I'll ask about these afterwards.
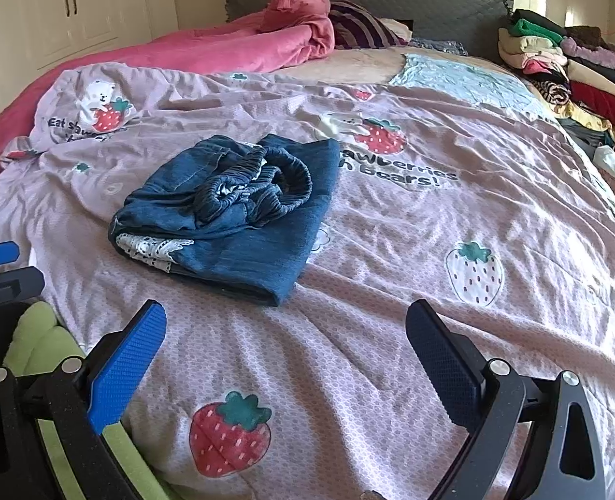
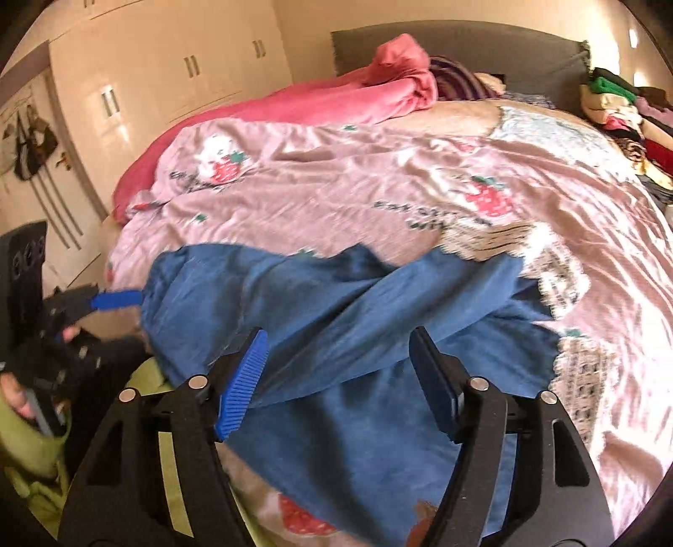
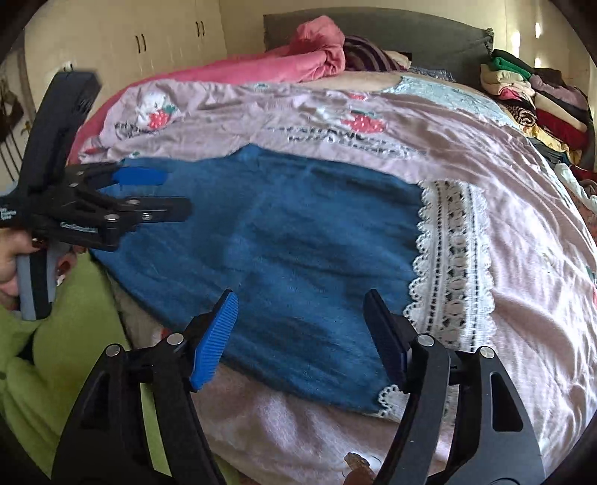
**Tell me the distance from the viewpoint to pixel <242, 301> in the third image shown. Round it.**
From the lens, pixel <242, 301> in the third image shown is about 6 inches away.

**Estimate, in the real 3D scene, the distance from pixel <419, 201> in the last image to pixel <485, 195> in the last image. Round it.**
distance from pixel <419, 201> in the last image to pixel <485, 195> in the last image is roughly 4 inches

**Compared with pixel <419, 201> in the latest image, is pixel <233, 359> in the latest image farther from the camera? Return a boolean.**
False

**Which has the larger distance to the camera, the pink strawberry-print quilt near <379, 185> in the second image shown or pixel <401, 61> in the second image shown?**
Ranking the pink strawberry-print quilt near <379, 185> in the second image shown and pixel <401, 61> in the second image shown by depth, the farther comes out as pixel <401, 61> in the second image shown.

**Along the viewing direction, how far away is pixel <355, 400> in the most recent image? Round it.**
Pixel <355, 400> in the most recent image is at a depth of 4 inches.

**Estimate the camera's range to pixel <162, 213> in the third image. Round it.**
Pixel <162, 213> in the third image lies at roughly 5 inches from the camera.

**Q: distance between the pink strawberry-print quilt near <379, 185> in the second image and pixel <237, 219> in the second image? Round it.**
Pixel <237, 219> in the second image lies at a distance from the pink strawberry-print quilt near <379, 185> in the second image of about 10 inches.

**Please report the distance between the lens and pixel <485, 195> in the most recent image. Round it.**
The distance from the camera to pixel <485, 195> in the most recent image is 8 inches.

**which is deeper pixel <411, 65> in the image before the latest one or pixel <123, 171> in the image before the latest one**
Checking pixel <411, 65> in the image before the latest one against pixel <123, 171> in the image before the latest one, the farther from the camera turns out to be pixel <123, 171> in the image before the latest one.

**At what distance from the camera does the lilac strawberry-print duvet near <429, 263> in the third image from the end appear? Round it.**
From the lens, the lilac strawberry-print duvet near <429, 263> in the third image from the end is about 9 inches away.

